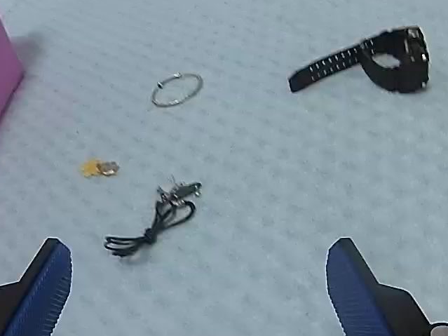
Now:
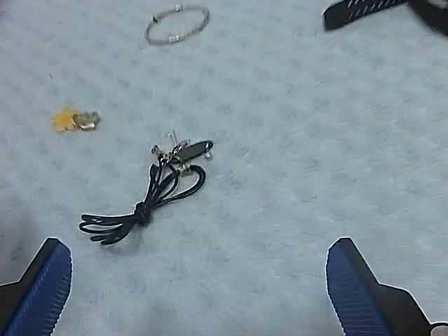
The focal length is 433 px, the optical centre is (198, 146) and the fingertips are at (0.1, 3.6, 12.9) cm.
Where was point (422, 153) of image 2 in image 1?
[356, 187]
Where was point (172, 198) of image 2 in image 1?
[170, 225]
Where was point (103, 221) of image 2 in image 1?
[120, 241]
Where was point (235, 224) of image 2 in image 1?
[216, 243]
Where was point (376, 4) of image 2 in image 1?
[334, 67]
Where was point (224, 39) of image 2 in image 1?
[213, 102]
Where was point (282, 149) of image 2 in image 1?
[251, 187]
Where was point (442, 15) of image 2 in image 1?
[385, 74]
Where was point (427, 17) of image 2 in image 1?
[373, 76]
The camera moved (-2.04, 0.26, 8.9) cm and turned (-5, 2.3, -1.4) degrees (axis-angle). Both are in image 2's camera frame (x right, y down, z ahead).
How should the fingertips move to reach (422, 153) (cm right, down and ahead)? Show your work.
Match in image 1: (356, 187)
Lens distortion: too large to triangulate
Estimated depth: about 21.8 cm
Right of the camera: about 12.5 cm
Down from the camera: about 0.4 cm
Offset = (right, down, depth) - fingertips = (12.5, 0.4, 21.8) - (0.1, 3.6, 12.9) = (12.4, -3.2, 8.9) cm
Between the fingers? no
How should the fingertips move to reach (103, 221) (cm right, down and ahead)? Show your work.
Match in image 1: (120, 241)
Lens distortion: too large to triangulate
Estimated depth: about 22.5 cm
Right of the camera: about -5.1 cm
Down from the camera: about 4.0 cm
Offset = (right, down, depth) - fingertips = (-5.1, 4.0, 22.5) - (0.1, 3.6, 12.9) = (-5.2, 0.4, 9.6) cm
Between the fingers? no
